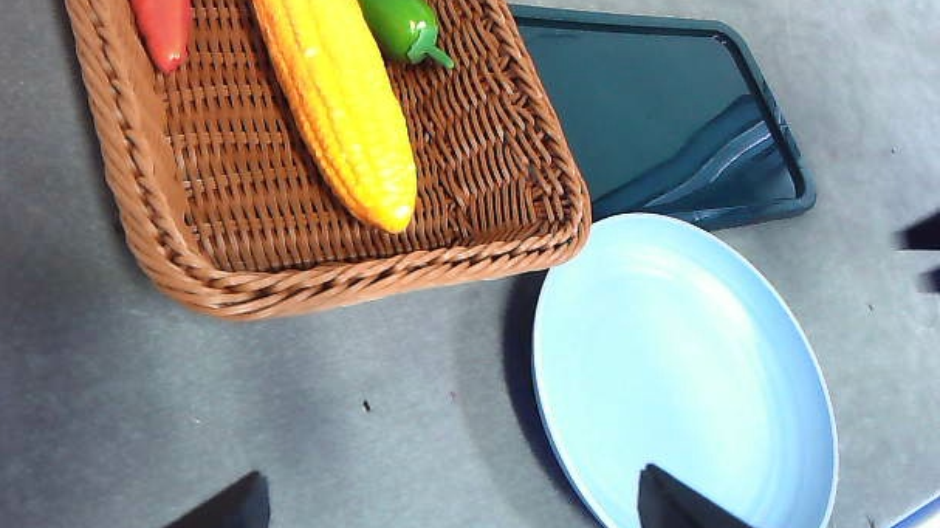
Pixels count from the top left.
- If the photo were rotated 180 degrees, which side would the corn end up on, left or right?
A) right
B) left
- A) right
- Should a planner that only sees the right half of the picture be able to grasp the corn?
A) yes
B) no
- B) no
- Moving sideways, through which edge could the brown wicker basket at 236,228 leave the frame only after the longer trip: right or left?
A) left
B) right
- B) right
